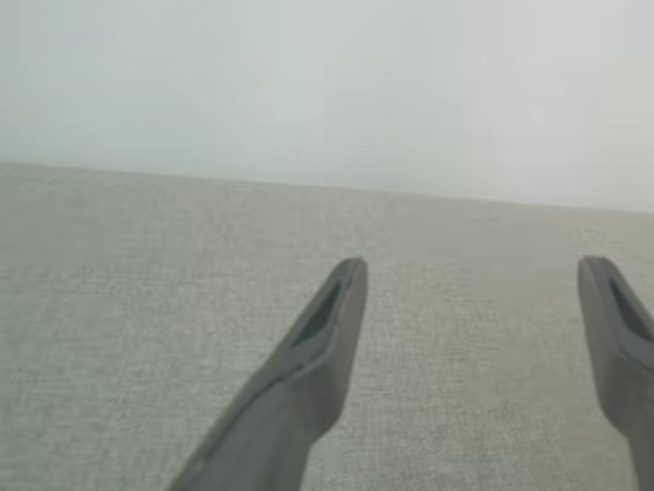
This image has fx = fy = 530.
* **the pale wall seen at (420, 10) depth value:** 46.8 cm.
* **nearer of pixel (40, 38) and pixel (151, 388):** Pixel (151, 388).
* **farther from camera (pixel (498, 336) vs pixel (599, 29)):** Pixel (599, 29).
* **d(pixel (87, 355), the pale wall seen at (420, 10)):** 39.3 cm.
